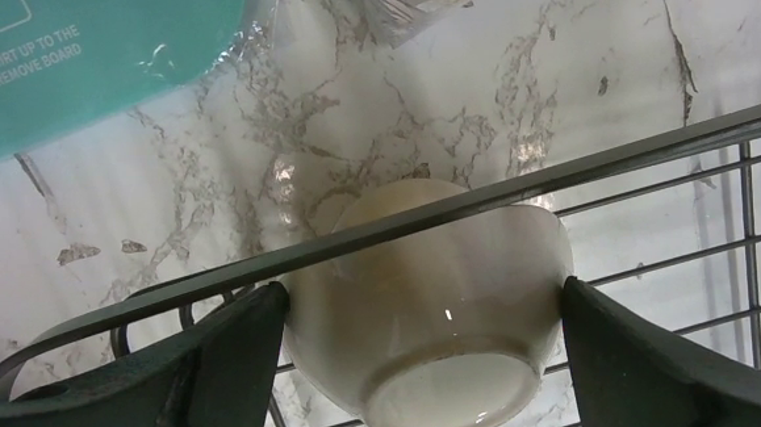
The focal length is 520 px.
[INFO] tool tip to the cream ceramic bowl located at (440, 367): 2.7 cm
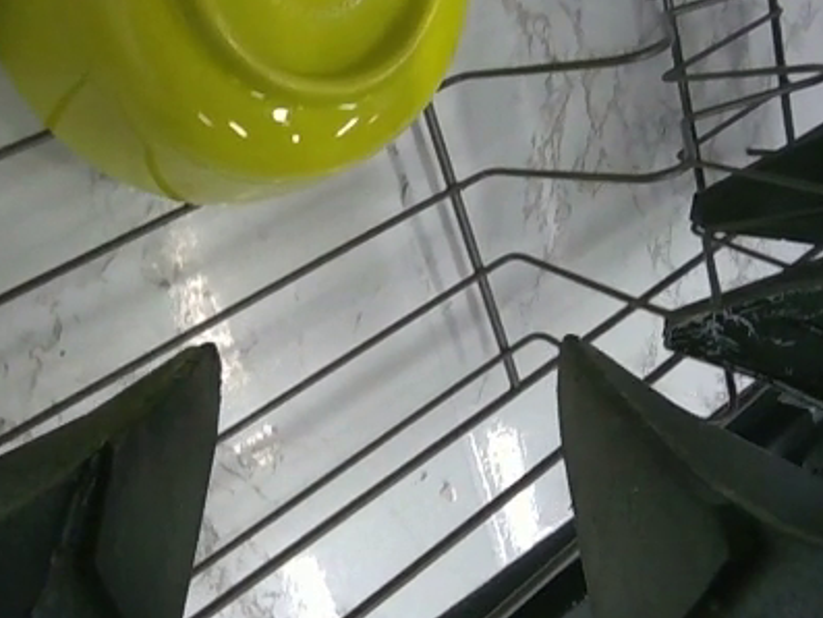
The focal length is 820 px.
[INFO] tool tip to the rack located at (548, 177): 16.6 cm
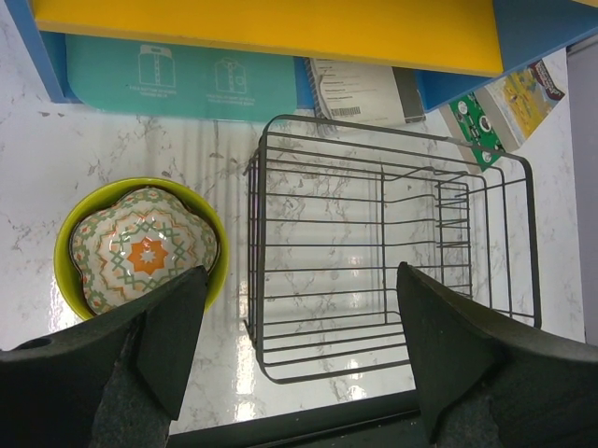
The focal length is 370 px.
[INFO] tool tip to the lime-green bowl located at (65, 245): 18.6 cm
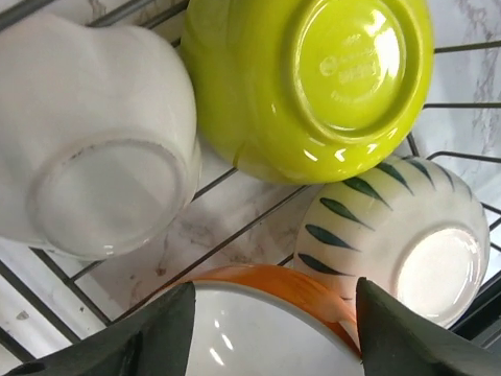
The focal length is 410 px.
[INFO] tool tip to the plain white bowl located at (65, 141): 8.4 cm
